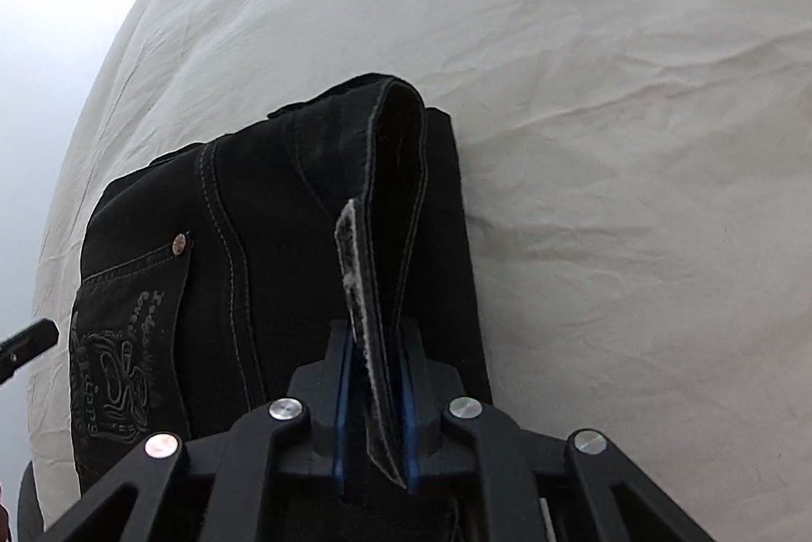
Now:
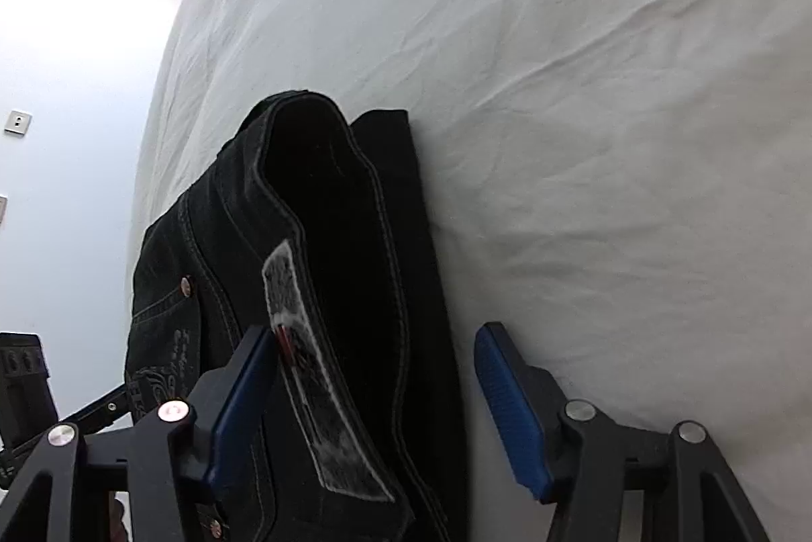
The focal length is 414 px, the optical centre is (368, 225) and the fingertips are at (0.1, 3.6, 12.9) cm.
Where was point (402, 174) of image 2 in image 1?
[452, 164]
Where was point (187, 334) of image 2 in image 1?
[159, 295]
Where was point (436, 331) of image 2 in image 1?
[469, 298]
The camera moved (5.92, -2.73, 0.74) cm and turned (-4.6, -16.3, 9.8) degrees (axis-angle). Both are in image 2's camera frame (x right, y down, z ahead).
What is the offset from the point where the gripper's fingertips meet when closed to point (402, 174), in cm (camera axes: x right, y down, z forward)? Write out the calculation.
Same point in image 1: (452, 164)
Lens distortion: small
Corrected for the turn = (452, 164) rotated by (4.6, 16.3, -9.8) degrees = (571, 95)
Parallax in x = 571 − 402 = 169 px
Pixels from centre = 571 − 368 = 203 px
Depth = (focal length × move right − pixels from centre × move ahead) / parallax = (414 × 5.92 − 203 × 0.74) / 169 = (2450.88 − 150.22) / 169 = 2300.66 / 169 = 13.6 cm
Right of the camera = (x − centre x) × depth / focal length = (402 − 368) × 13.6 / 414 = 1.1 cm
Down from the camera = (y − centre y) × depth / focal length = (174 − 225) × 13.6 / 414 = -1.7 cm
From the fingertips = (right, down, depth) − fingertips = (1.1, -1.7, 13.6) − (0.1, 3.6, 12.9) = (1.0, -5.3, 0.7) cm
Between the fingers? no
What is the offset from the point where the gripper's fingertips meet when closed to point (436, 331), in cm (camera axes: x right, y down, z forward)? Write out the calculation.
Same point in image 1: (469, 298)
Lens distortion: small
Corrected for the turn = (469, 298) rotated by (4.6, 16.3, -9.8) degrees = (615, 240)
Parallax in x = 615 − 436 = 179 px
Pixels from centre = 615 − 368 = 247 px
Depth = (focal length × move right − pixels from centre × move ahead) / parallax = (414 × 5.92 − 247 × 0.74) / 179 = (2450.88 − 182.78) / 179 = 2268.1 / 179 = 12.7 cm
Right of the camera ≈ 2.2 cm
Down from the camera ≈ 3.4 cm
From the fingertips = (right, down, depth) − fingertips = (2.2, 3.4, 12.7) − (0.1, 3.6, 12.9) = (2.1, -0.2, -0.2) cm
Between the fingers? maybe
